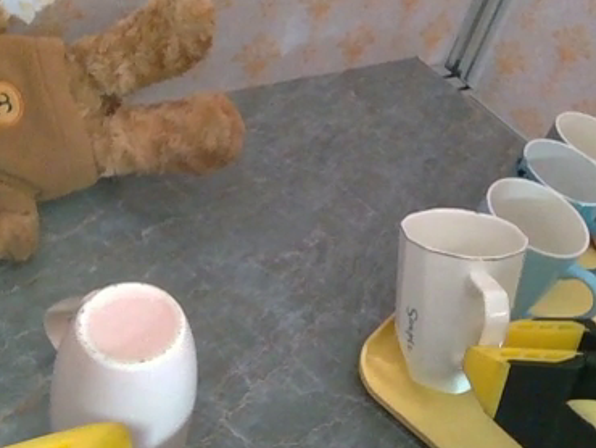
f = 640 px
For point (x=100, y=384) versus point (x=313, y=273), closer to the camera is point (x=100, y=384).
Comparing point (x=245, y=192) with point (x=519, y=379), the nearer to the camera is point (x=519, y=379).
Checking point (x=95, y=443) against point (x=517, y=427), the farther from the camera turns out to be point (x=517, y=427).
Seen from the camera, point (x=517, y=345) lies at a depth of 37.6 centimeters.
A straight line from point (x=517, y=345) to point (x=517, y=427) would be 5.6 centimeters long.
